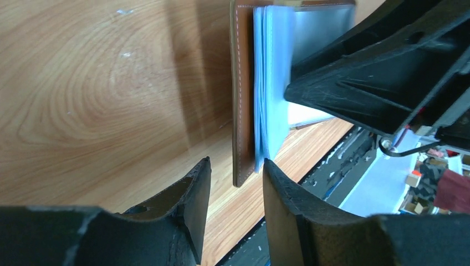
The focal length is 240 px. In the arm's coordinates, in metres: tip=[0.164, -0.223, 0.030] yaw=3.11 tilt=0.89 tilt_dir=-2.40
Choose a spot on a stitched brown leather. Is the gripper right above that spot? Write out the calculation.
Stitched brown leather: pixel (244, 138)
Where the gripper would land: (237, 163)
Gap right in the image ~ -0.004 m
Gap up in the image ~ 0.020 m
Image right, in the arm's axes = (cos(yaw), sin(yaw)) = (cos(3.11), sin(3.11)) = (-1.000, 0.032)
Image up, in the arm's axes = (-sin(yaw), cos(yaw)) = (-0.032, -1.000)
Move = gap right * image right + gap up * image up = -0.004 * (-1.000, 0.032) + 0.020 * (-0.032, -1.000) = (0.003, -0.020) m
Target = tip + move = (0.164, -0.223) + (0.003, -0.020) = (0.167, -0.243) m
Length of the move = sqrt(0.003**2 + (-0.020)**2) = 0.02022 m
Lined up (within 0.02 m)? 0.02022 >= 0.02, so no
